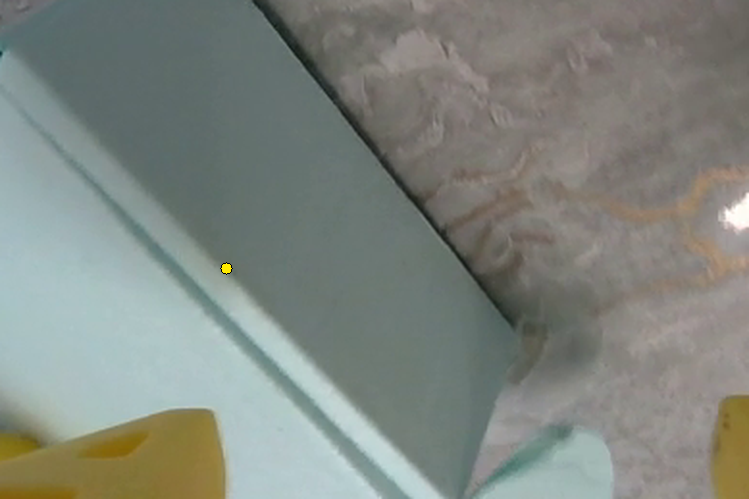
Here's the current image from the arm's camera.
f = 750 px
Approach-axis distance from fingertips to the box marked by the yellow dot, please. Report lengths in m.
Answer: 0.022
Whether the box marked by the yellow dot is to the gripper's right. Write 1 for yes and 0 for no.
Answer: 0
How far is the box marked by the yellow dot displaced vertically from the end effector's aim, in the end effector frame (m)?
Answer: up: 0.010
